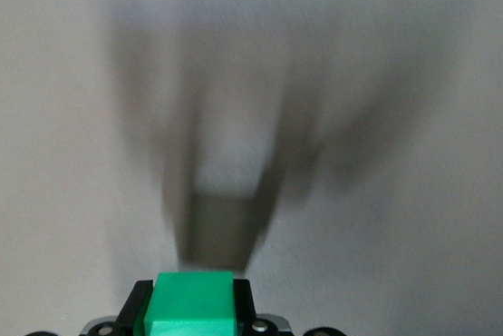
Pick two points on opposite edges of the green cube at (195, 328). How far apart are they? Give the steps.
Physical span ≈ 3.3 cm
Opposite edges: (145, 328), (236, 328)
Span in pixels = 236 − 145 = 91 px
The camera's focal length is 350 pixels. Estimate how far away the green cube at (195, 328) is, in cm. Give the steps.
Distance = focal length × physical span ÷ span in pixels = 350 × 3.3 ÷ 91 = 12.7 cm
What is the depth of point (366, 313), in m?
0.188
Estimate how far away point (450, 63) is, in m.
0.130
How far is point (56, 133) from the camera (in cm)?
16.8
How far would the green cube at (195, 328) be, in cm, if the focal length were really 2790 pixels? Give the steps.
Distance = focal length × physical span ÷ span in pixels = 2790 × 3.3 ÷ 91 = 101.2 cm
